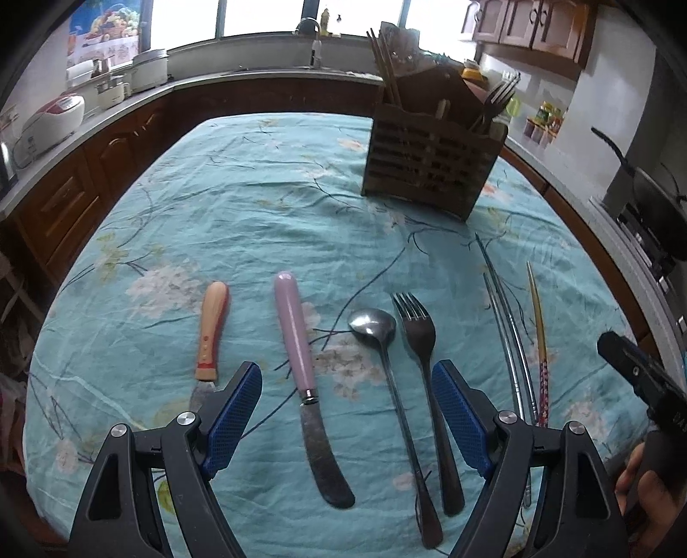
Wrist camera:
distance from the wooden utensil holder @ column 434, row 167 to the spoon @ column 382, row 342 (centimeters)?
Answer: 22.0 centimetres
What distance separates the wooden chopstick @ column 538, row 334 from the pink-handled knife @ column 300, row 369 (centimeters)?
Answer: 23.4 centimetres
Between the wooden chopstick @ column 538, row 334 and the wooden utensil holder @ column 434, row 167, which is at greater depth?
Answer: the wooden utensil holder
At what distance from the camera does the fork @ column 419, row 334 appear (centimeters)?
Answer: 20.1 centimetres
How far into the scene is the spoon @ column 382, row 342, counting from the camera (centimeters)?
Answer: 19.3 centimetres
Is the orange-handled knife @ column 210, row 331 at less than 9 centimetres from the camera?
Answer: no
